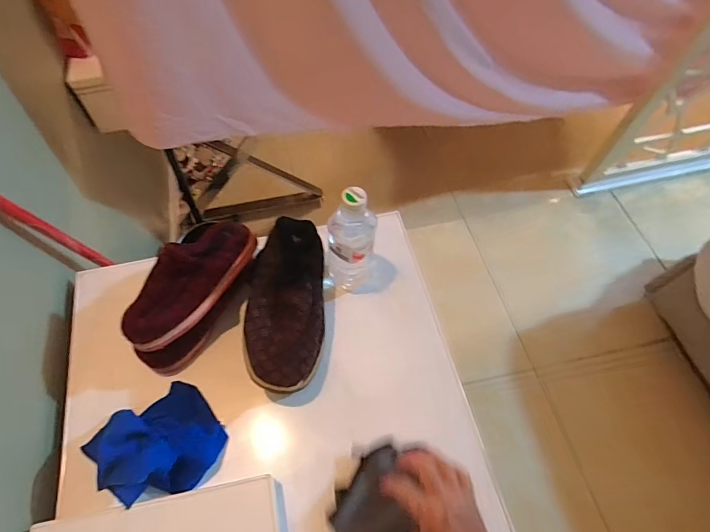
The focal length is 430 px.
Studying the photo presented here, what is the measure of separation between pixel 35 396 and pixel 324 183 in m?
1.41

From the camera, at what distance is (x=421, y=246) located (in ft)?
5.18

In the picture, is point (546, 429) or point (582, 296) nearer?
point (546, 429)

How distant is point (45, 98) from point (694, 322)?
1758mm

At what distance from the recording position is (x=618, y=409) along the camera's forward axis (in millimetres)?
1408

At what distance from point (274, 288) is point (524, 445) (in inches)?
42.46

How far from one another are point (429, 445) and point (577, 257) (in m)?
1.16

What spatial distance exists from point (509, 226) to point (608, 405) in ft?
2.23

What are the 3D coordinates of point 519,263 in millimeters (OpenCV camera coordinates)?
(604, -10, 1667)

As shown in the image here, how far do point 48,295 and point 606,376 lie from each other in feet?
5.01

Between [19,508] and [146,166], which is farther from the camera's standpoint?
[146,166]

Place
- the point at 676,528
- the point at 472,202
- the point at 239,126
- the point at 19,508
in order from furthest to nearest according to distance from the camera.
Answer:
the point at 472,202 → the point at 676,528 → the point at 239,126 → the point at 19,508

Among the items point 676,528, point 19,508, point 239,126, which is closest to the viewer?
point 19,508

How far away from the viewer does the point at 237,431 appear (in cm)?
62.1

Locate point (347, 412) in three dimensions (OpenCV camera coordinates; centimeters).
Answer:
(-1.4, 22.2, 64.8)

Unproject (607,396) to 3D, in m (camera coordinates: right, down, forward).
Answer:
(0.778, 0.407, 1.420)

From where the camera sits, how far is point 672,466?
134.5cm

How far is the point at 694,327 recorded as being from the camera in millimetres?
1307

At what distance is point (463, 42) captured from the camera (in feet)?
3.43

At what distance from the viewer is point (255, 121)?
89.3 centimetres

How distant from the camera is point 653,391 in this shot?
1.38 metres

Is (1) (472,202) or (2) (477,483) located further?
(1) (472,202)

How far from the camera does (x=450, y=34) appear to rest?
102.9 centimetres
